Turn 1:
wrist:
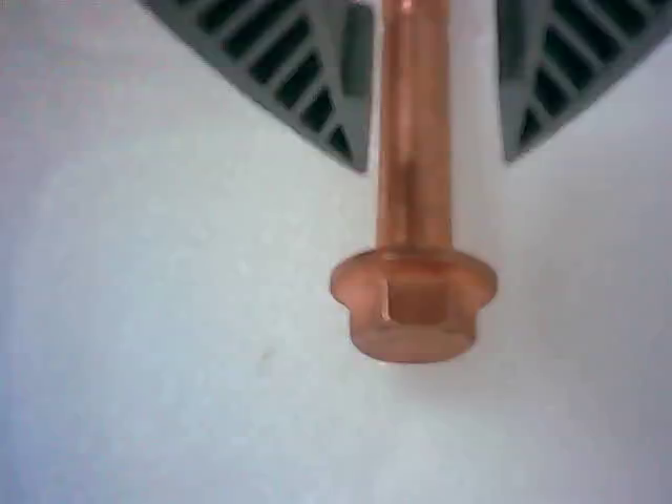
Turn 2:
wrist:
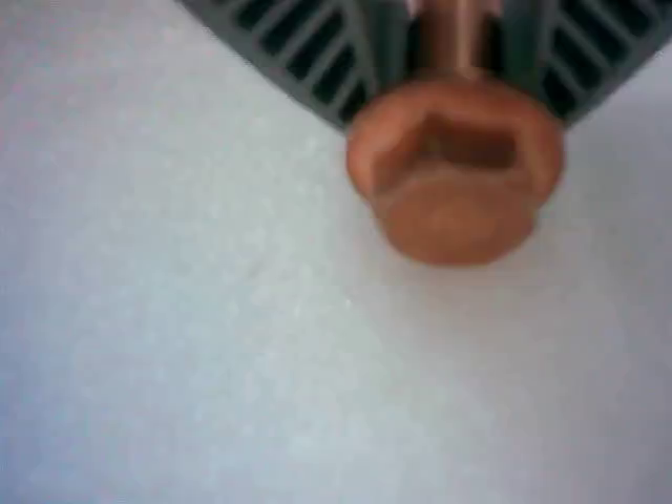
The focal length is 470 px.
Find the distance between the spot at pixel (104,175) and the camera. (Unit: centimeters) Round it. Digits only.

14

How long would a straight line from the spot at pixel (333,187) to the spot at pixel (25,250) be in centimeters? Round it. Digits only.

10

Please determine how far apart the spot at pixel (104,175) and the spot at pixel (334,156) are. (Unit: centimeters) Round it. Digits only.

7

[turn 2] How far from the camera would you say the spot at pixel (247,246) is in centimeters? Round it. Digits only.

15

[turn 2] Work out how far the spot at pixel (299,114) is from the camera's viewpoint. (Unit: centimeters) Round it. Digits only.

13

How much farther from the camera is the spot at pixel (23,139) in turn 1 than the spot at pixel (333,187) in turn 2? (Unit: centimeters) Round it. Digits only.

3

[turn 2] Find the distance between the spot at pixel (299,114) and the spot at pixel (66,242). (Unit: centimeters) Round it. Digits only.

8

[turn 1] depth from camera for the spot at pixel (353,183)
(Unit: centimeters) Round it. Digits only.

18

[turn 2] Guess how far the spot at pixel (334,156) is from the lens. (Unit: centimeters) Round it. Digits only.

14

